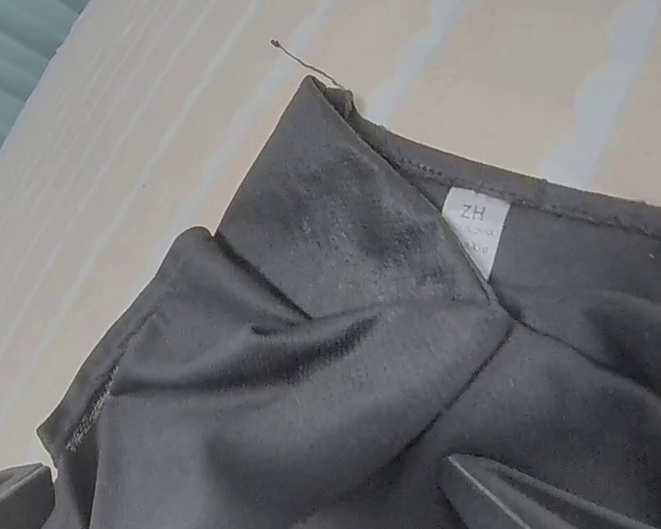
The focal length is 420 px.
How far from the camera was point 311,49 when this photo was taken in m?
0.211

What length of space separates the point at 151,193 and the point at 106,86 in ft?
0.882

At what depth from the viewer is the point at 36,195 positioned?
44.7cm

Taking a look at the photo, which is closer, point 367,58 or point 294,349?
point 294,349

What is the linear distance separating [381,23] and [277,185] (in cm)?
9.6

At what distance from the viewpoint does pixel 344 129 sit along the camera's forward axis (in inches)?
6.11

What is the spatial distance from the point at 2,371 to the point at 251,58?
0.355 metres

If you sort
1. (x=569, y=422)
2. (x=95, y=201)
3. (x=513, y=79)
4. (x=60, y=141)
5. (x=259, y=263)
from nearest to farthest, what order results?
(x=569, y=422) < (x=513, y=79) < (x=259, y=263) < (x=95, y=201) < (x=60, y=141)

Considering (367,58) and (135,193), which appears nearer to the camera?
(367,58)

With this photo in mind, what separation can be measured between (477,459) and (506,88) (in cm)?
11.6

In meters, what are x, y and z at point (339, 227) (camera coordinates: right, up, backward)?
(0.004, 0.013, -0.150)

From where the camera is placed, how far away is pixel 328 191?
6.12 inches

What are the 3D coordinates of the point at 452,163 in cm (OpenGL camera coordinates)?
(4.1, 3.2, -13.9)

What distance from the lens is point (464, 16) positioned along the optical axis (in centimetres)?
16.0

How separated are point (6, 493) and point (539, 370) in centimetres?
12.0

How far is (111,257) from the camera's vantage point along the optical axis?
0.842 feet

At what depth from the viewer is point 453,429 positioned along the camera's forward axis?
10.2cm

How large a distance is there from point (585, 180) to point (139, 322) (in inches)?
7.64

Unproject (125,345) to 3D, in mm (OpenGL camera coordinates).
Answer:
(-102, -42, -196)

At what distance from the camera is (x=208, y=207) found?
8.32 inches

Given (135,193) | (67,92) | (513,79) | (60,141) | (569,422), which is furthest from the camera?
(67,92)

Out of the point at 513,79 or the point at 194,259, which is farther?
the point at 194,259

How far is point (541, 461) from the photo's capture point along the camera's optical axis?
0.291ft
